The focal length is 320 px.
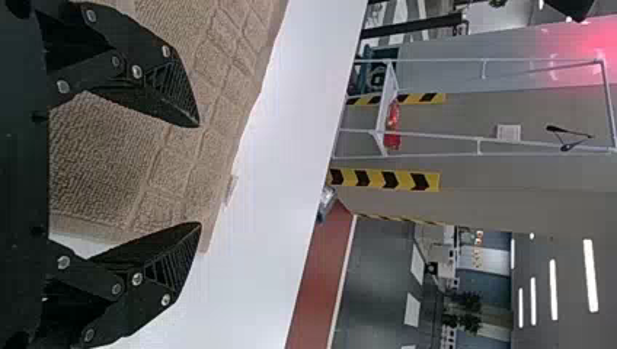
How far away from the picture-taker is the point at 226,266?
0.271 m

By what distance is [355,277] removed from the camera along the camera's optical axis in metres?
3.100

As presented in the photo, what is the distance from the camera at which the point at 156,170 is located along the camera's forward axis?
0.672ft

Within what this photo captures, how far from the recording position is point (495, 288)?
12655 mm

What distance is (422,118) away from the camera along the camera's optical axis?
7.007ft

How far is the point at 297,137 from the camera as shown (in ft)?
1.225

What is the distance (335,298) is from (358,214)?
75.0 cm

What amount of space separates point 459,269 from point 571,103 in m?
13.281

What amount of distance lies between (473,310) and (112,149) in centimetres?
1524.4

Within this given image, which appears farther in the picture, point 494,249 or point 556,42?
point 494,249

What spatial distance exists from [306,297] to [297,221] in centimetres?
202.4

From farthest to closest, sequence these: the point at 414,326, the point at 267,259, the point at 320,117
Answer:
the point at 414,326, the point at 320,117, the point at 267,259

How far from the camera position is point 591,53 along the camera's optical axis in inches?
76.85

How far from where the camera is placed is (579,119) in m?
1.737

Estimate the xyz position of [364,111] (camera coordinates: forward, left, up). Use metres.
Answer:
(2.341, -0.379, 0.459)

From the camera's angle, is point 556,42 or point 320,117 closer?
point 320,117

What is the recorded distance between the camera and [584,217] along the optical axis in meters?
1.822

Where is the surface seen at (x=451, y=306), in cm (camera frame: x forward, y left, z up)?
(1303.1, -575.1, -553.2)

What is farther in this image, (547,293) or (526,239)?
(526,239)

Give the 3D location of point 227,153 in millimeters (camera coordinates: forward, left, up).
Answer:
(261, 71, 16)

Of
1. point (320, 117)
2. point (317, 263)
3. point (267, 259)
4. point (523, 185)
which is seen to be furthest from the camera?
point (317, 263)

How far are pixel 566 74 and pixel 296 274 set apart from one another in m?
2.296

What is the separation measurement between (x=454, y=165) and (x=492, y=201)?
0.336 meters
